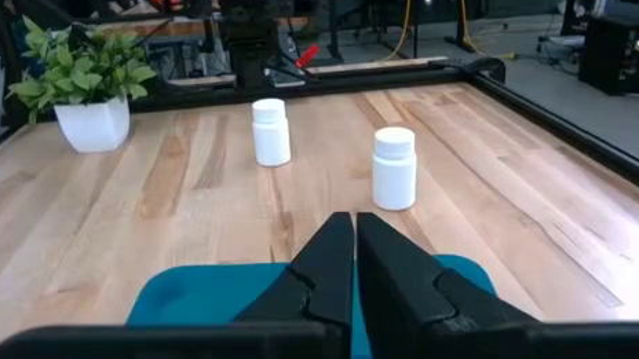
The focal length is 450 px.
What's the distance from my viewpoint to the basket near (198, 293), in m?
Approximately 0.256 m

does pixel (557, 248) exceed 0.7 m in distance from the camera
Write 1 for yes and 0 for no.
0

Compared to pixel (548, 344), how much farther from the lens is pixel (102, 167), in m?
Approximately 0.500 m

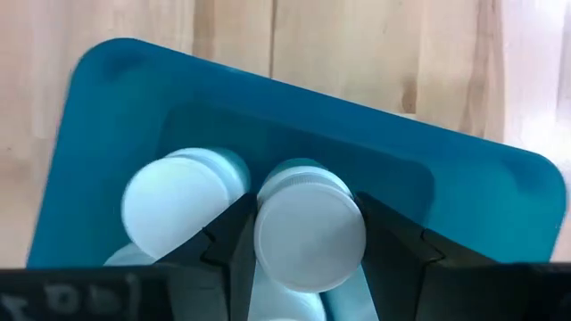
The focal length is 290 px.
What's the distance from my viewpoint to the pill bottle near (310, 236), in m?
Approximately 0.088 m

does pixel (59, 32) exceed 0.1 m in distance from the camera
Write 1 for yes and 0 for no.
1

